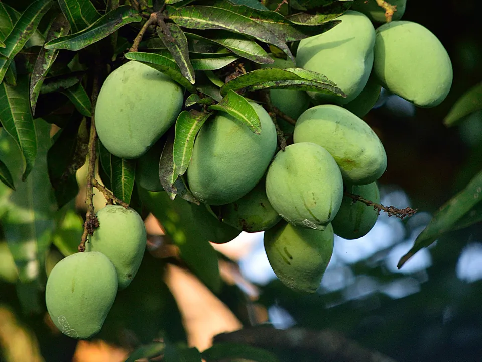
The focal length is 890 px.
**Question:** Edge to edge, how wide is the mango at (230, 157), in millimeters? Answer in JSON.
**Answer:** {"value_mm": 73}

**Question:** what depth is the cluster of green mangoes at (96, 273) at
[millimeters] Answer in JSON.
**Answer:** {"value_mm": 854}

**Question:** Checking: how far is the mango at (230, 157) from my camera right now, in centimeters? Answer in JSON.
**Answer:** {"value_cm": 83.7}

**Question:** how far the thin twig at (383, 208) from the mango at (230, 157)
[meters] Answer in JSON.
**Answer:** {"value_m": 0.185}

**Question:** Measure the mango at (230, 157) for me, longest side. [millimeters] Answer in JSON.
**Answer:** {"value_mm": 104}

